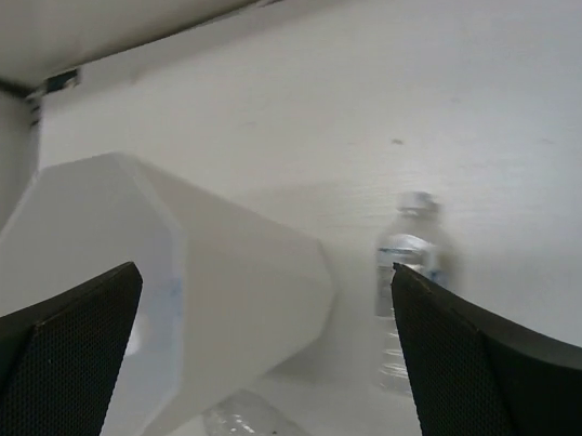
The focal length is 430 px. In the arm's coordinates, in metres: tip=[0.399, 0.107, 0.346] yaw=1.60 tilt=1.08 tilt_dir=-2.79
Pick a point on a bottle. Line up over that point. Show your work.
Bottle: at (415, 242)
Going straight down, the gripper lands at: (440, 273)
Offset right in the picture ≈ -0.015 m
Offset up in the picture ≈ 0.029 m
Picture right, in the arm's axes = (cos(yaw), sin(yaw)) = (cos(1.60), sin(1.60)) = (-0.029, 1.000)
Picture up, in the arm's axes = (-sin(yaw), cos(yaw)) = (-1.000, -0.029)
Move = offset right × picture right + offset up × picture up = -0.015 × (-0.029, 1.000) + 0.029 × (-1.000, -0.029) = (-0.029, -0.016) m
Goal = tip + move = (0.399, 0.107) + (-0.029, -0.016) = (0.370, 0.091) m
Length of the move = √((-0.029)² + (-0.016)²) = 0.033 m
Lined up before moving (within 0.02 m)? 0.033 ≥ 0.02, so no
